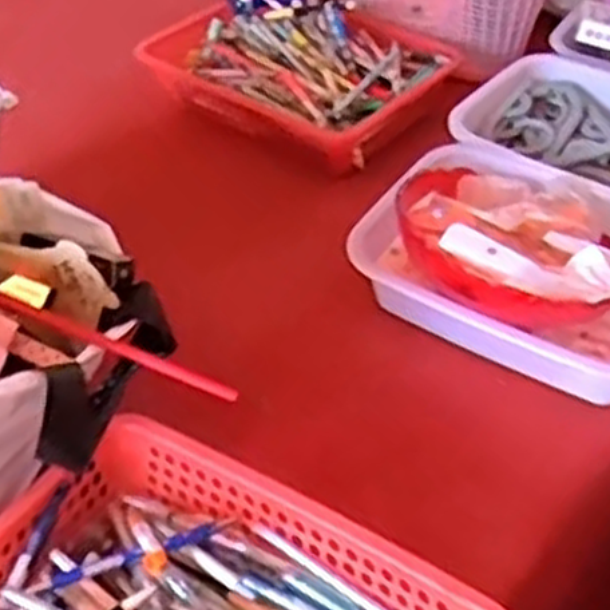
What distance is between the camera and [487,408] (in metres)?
1.016

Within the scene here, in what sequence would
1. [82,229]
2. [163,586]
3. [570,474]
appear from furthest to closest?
[570,474], [82,229], [163,586]

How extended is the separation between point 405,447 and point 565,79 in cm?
44.0

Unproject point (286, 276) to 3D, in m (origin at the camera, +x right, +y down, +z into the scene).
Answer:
(-0.019, -0.031, 1.059)

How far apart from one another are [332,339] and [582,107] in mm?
369

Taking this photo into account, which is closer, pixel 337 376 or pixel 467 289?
pixel 467 289

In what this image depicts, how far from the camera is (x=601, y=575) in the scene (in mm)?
1037

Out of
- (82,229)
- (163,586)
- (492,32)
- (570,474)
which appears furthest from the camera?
(492,32)

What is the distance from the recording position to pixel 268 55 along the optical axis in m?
1.141

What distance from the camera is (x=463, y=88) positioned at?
3.977 ft

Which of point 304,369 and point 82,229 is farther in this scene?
point 304,369

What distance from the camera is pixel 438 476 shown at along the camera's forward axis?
3.493ft

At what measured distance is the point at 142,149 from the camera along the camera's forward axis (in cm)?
112.5

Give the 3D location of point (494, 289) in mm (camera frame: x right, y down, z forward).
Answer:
(149, -12, 784)

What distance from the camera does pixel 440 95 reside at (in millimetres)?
1238

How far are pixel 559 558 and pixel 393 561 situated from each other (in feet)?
1.532

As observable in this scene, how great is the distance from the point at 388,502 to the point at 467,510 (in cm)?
8.6

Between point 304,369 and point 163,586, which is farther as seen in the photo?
point 304,369

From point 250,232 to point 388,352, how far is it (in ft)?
0.645

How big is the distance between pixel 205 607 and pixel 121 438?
13.7cm

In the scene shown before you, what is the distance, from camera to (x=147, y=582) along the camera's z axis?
0.675 metres

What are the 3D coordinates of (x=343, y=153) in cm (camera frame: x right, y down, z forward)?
(4.0, -15.8, 103.7)

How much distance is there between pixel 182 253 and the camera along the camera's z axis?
3.604 ft
